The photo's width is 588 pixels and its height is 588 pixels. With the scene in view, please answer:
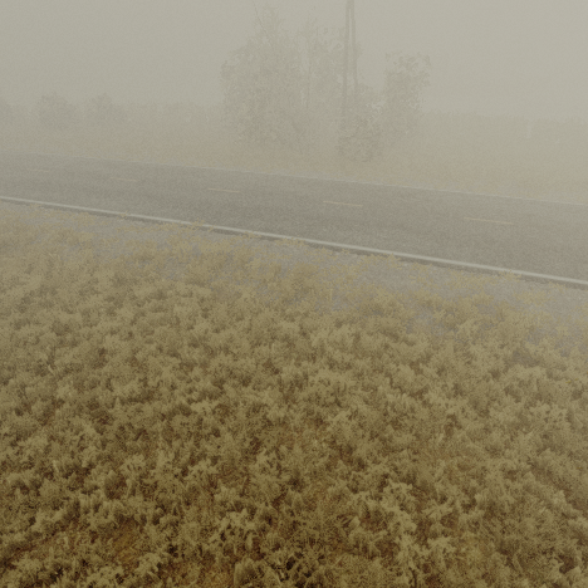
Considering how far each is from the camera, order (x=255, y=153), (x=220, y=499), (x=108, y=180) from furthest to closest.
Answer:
(x=255, y=153) > (x=108, y=180) > (x=220, y=499)

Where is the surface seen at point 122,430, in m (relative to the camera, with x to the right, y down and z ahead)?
(-3.28, 2.58, 8.27)

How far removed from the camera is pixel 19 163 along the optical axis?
2418 cm

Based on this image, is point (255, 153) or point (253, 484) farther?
point (255, 153)

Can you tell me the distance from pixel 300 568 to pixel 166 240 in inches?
464

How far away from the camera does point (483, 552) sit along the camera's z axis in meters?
6.06

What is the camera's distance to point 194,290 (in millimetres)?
11648

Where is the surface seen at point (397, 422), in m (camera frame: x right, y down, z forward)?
(2.06, 2.49, 8.02)

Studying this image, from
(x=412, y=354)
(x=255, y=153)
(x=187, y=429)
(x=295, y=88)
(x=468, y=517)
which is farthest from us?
(x=255, y=153)

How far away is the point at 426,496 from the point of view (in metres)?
6.78

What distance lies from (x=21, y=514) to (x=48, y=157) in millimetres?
25000

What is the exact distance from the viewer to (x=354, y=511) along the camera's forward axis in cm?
664

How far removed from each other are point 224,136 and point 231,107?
2.83m

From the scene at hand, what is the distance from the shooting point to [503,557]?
5847 mm

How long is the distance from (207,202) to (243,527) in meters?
14.0

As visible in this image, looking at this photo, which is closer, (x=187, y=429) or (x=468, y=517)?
(x=468, y=517)

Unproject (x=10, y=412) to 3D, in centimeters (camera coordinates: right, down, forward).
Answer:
(-557, 229, 859)

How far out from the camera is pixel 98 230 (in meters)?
16.1

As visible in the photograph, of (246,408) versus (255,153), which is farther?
(255,153)

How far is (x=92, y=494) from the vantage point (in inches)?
265
